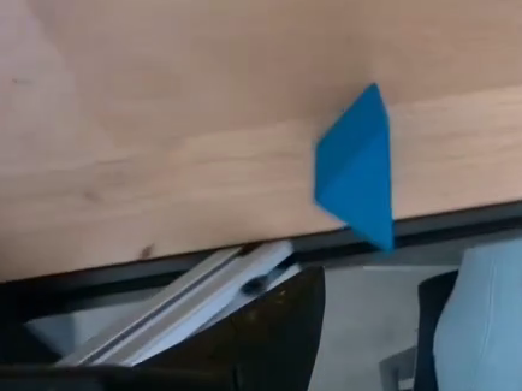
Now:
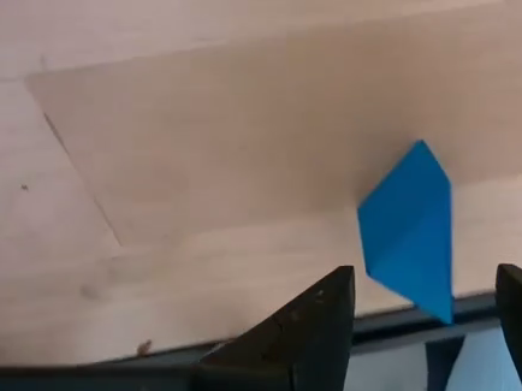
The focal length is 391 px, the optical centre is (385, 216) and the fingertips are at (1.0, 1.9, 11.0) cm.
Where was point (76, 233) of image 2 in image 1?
[71, 133]
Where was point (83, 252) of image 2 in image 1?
[79, 153]
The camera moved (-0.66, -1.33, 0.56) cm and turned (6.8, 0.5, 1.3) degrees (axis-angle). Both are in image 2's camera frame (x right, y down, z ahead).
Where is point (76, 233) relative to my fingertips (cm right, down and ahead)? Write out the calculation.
Match in image 1: (71, 133)
Lens distortion: small
Without the rotation = (71, 133) rotated by (-6.8, -0.5, -1.3) degrees = (69, 187)
Shift in y = 187 - 233 = -46 px
Pixels from centre = 187 - 216 = -29 px
Depth = (focal length * move down - pixels from centre * move ahead) / shift = (391 * (-1.33) - (-29) * 0.56) / (-46) = (-520.03 - (-16.24)) / (-46) = -503.79 / (-46) = 11.0 cm
Right of the camera = (x - centre x) * depth / focal length = (76 - 385) * 11.0 / 391 = -8.7 cm
Down from the camera = (y - centre y) * depth / focal length = (233 - 216) * 11.0 / 391 = 0.5 cm
Offset = (right, down, depth) - fingertips = (-8.7, 0.5, 11.0) - (1.0, 1.9, 11.0) = (-9.7, -1.4, 0.0) cm
Between the fingers? no
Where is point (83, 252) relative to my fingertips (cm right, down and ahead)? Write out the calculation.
Match in image 1: (79, 153)
Lens distortion: small
Without the rotation = (79, 153) rotated by (-6.8, -0.5, -1.3) degrees = (76, 207)
Shift in y = 207 - 252 = -45 px
Pixels from centre = 207 - 216 = -9 px
Depth = (focal length * move down - pixels from centre * move ahead) / shift = (391 * (-1.33) - (-9) * 0.56) / (-45) = (-520.03 - (-5.04)) / (-45) = -514.99 / (-45) = 11.4 cm
Right of the camera = (x - centre x) * depth / focal length = (83 - 385) * 11.4 / 391 = -8.8 cm
Down from the camera = (y - centre y) * depth / focal length = (252 - 216) * 11.4 / 391 = 1.0 cm
Offset = (right, down, depth) - fingertips = (-8.8, 1.0, 11.4) - (1.0, 1.9, 11.0) = (-9.8, -0.9, 0.4) cm
Between the fingers? no
